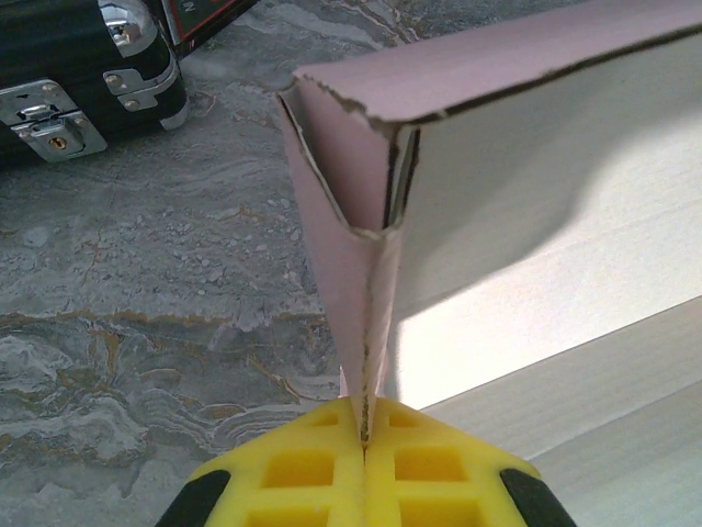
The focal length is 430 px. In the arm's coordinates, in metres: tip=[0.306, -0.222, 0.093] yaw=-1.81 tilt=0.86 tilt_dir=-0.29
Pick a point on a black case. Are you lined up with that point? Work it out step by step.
Black case: at (77, 65)
Going straight down, the gripper lands at: (351, 436)
Offset right in the picture ~ -0.102 m
Offset up in the picture ~ 0.123 m
Picture right, in the arm's axes = (cos(yaw), sin(yaw)) = (cos(-1.81), sin(-1.81)) = (-0.237, -0.972)
Picture up, in the arm's axes = (-sin(yaw), cos(yaw)) = (0.972, -0.237)
Move = offset right * picture right + offset up * picture up = -0.102 * (-0.237, -0.972) + 0.123 * (0.972, -0.237) = (0.144, 0.070) m
Goal = tip + move = (0.306, -0.222) + (0.144, 0.070) = (0.450, -0.152) m
Distance to move = sqrt(0.144**2 + 0.070**2) = 0.160 m
Lined up (within 0.02 m)? 0.160 >= 0.02, so no
